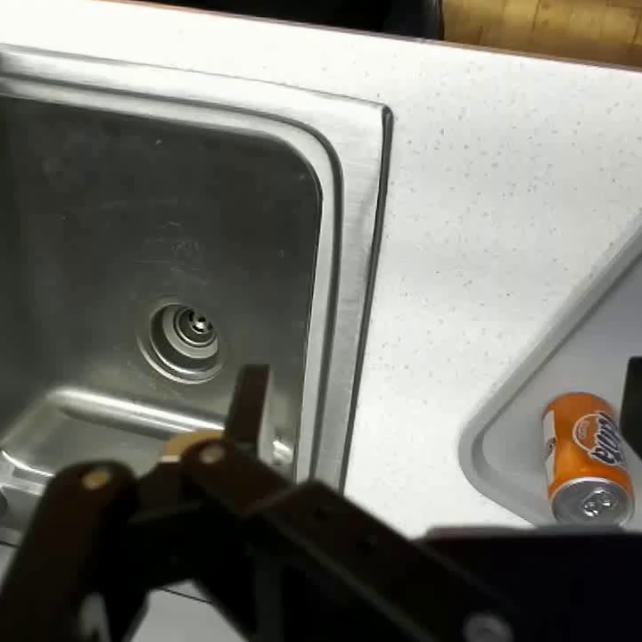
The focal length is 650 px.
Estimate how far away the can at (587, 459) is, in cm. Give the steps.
Actual size ≈ 5.7 cm
Opposite edges: (544, 466), (624, 454)
Size in the image = sqrt((624 - 544)^2 + (466 - 454)^2) = 81 px
Distance = focal length * actual size / size in the image = 650 * 5.7 / 81 = 45.7 cm
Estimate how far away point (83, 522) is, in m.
0.097
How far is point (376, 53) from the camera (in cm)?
45.5
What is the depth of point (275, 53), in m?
0.471
